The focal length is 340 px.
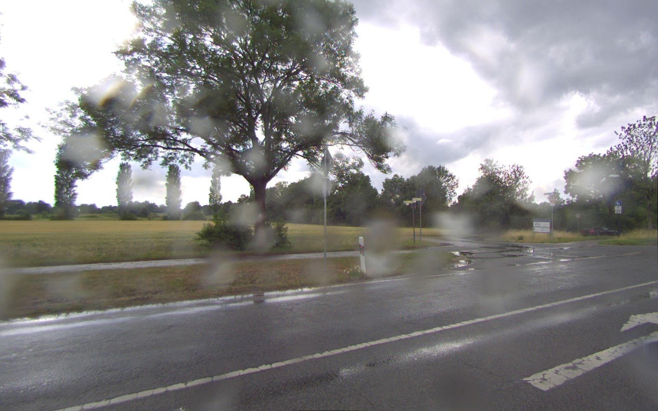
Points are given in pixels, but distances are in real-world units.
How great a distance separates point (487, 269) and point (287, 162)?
381 inches

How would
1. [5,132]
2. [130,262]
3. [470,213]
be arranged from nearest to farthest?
[130,262]
[5,132]
[470,213]

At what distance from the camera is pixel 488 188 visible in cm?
4927

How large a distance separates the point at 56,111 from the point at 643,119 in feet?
161

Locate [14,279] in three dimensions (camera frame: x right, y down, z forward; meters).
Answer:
(-7.66, 1.66, 8.17)

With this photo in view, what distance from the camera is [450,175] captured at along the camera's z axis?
199 ft

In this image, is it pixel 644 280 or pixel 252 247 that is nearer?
pixel 644 280

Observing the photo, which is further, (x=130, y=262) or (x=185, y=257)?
(x=185, y=257)

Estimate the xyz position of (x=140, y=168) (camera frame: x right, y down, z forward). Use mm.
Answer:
(-10738, -2132, 18953)

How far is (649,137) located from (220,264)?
4685cm

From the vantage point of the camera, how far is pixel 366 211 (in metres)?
72.2

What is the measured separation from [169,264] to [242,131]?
250 inches

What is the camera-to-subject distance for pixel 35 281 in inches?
315

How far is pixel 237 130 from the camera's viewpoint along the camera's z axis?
596 inches

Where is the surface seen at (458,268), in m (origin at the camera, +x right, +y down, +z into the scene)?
(3.96, 1.81, 10.53)

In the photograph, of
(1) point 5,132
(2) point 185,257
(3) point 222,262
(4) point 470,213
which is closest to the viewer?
(3) point 222,262

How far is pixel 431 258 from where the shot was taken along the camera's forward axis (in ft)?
40.1

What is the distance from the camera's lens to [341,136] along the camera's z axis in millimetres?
17660

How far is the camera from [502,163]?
52591 mm

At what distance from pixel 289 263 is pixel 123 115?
9391 mm

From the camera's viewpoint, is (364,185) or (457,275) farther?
(364,185)

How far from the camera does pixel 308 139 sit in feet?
51.0

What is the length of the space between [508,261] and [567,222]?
5019 centimetres
